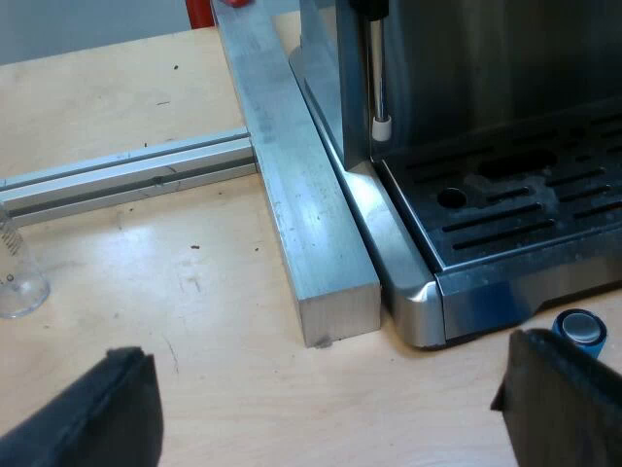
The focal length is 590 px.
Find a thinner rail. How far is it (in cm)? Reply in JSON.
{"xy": [137, 174], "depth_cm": 48.3}
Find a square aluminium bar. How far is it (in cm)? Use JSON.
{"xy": [292, 186], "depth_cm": 41.8}
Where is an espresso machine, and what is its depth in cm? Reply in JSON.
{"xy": [505, 224], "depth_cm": 36.8}
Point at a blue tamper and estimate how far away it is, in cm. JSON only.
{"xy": [581, 332], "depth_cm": 29.8}
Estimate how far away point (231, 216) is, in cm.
47.7
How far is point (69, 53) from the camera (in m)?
0.68
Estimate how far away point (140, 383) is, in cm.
10.7
